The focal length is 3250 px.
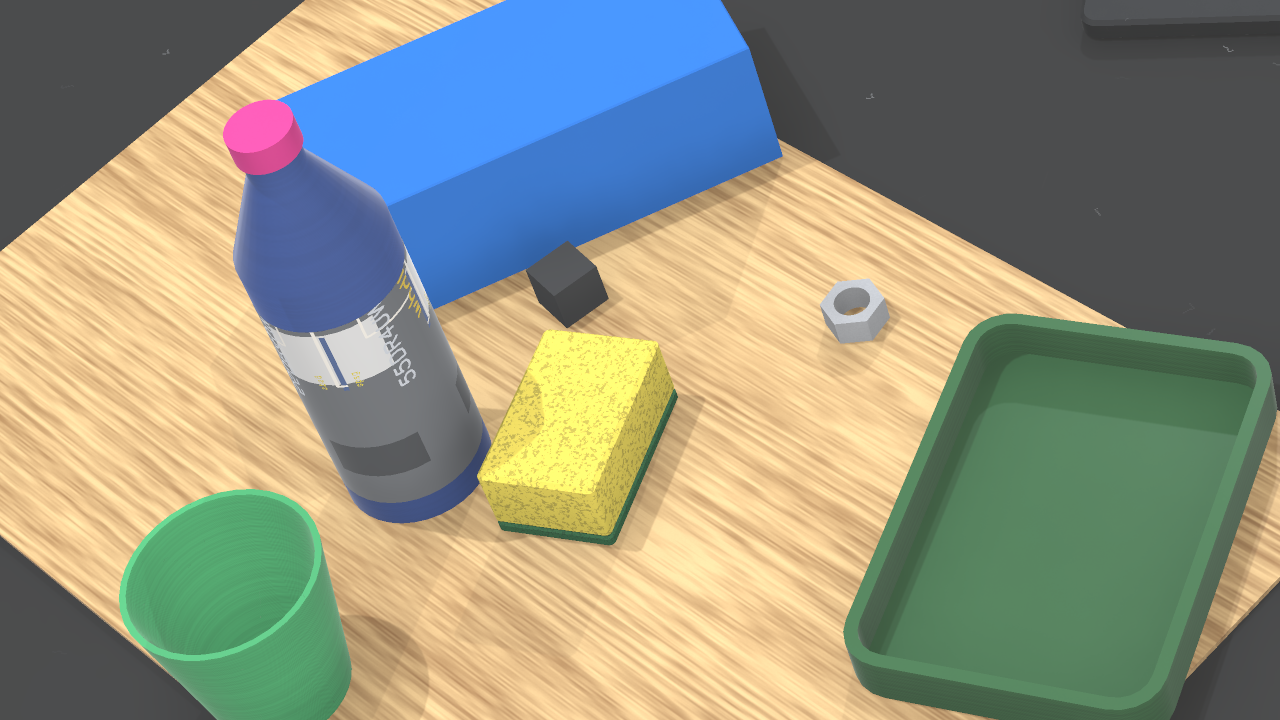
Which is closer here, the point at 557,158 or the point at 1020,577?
the point at 1020,577

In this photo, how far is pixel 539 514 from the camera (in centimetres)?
141.6

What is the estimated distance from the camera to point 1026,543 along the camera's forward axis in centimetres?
135.7

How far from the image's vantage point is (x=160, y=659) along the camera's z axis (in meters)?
1.34

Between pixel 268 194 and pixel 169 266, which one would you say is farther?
pixel 169 266

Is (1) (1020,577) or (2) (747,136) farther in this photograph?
(2) (747,136)

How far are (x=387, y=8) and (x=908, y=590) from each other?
501 mm

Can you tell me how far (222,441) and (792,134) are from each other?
0.31m

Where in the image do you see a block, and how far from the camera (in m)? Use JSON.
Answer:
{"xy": [567, 284], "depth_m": 1.496}

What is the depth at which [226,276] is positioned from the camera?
1.59 metres

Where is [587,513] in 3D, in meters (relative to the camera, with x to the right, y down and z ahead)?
(-0.023, 0.066, 1.402)

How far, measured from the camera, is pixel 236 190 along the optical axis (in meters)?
1.63

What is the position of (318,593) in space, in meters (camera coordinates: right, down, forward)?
(-0.133, 0.097, 1.344)

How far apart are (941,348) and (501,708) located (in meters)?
0.26

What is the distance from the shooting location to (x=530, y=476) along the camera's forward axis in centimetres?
140.2

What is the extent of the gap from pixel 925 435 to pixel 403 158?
28.9 centimetres

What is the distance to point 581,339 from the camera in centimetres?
144.8

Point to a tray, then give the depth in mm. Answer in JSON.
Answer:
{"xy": [1063, 523], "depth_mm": 1359}

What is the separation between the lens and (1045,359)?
4.660 ft
